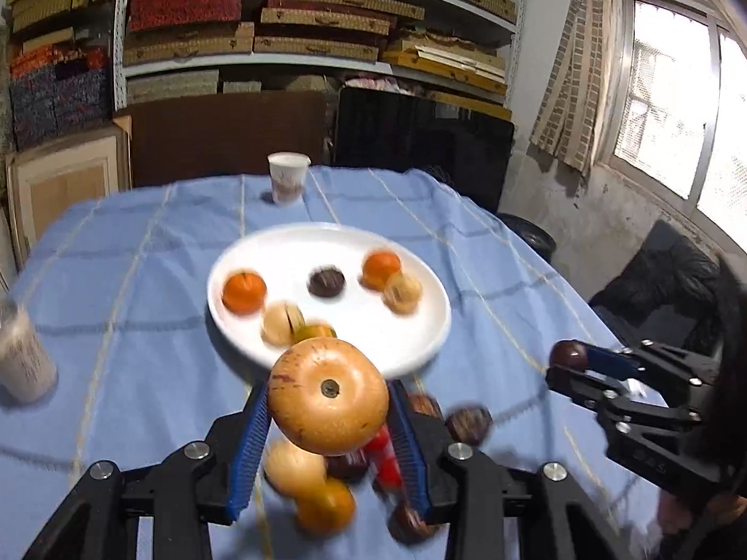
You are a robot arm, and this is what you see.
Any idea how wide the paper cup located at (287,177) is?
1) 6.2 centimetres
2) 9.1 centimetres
1

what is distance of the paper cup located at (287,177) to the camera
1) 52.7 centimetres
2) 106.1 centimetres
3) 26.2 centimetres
1

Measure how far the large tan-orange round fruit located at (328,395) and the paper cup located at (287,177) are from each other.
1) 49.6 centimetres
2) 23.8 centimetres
1

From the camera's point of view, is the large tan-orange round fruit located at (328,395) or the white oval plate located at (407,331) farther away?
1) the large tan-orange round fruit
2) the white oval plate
2

